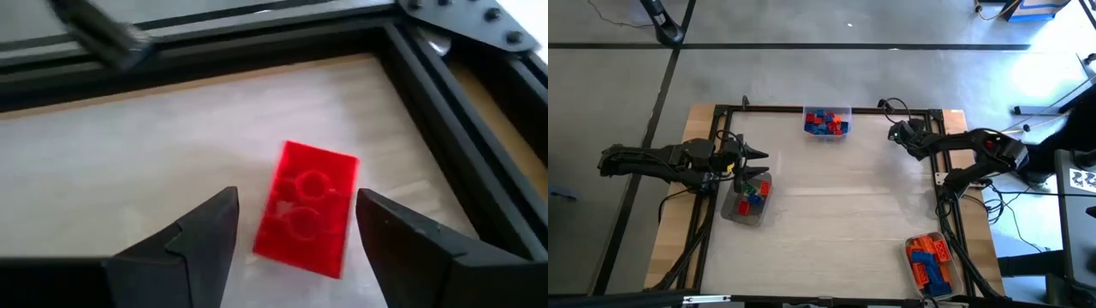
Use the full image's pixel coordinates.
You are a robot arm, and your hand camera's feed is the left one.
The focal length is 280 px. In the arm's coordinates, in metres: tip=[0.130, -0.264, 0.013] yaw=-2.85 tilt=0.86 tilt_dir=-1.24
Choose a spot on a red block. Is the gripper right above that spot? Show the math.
Red block: at (306, 208)
Spot straight below the gripper: (298, 205)
Gap right in the picture ≈ 0.003 m
Gap up in the picture ≈ -0.001 m
Picture right, in the arm's axes = (cos(yaw), sin(yaw)) = (cos(-2.85), sin(-2.85)) = (-0.958, -0.287)
Picture up, in the arm's axes = (-sin(yaw), cos(yaw)) = (0.287, -0.958)
Move = gap right · picture right + gap up · picture up = 0.003 · (-0.958, -0.287) + (-0.001) · (0.287, -0.958) = (-0.003, 0.000) m
Goal = tip + move = (0.130, -0.264) + (-0.003, 0.000) = (0.127, -0.264) m
Distance to move = √((-0.003)² + 0.000²) = 0.003 m
Lined up (within 0.02 m)? 0.003 < 0.02, so yes
